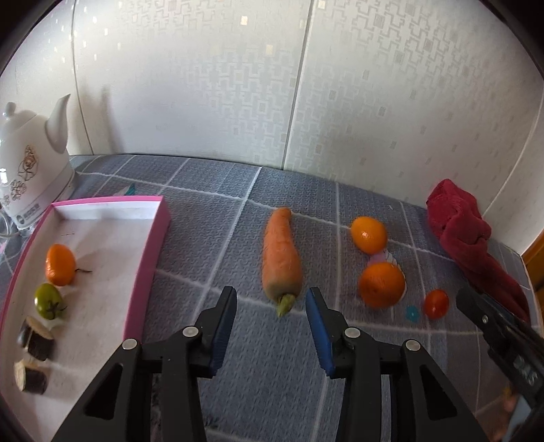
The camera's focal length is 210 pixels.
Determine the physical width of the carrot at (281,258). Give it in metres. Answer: 0.029 m
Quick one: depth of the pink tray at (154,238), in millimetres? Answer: 155 mm
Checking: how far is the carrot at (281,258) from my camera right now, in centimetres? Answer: 15.1 cm
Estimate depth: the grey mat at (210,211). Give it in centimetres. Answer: 20.8 cm
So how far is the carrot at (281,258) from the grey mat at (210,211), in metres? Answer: 0.099 m
